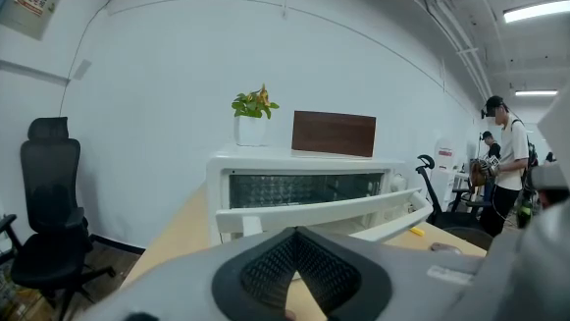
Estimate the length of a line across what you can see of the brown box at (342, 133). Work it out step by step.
True size: about 19.7 cm
Opposite edges: (293, 132), (374, 135)
Size in pixels = sqrt((374 - 293)^2 + (135 - 132)^2) = 81 px
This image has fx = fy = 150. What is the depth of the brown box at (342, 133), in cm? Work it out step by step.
Depth = focal length * true size / size in pixels = 150 * 19.7 / 81 = 36.5 cm
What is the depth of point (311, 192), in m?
0.520
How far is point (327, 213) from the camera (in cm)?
15.3
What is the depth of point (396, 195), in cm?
19.3
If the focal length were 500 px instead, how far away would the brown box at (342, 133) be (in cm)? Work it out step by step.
Depth = focal length * true size / size in pixels = 500 * 19.7 / 81 = 121.6 cm
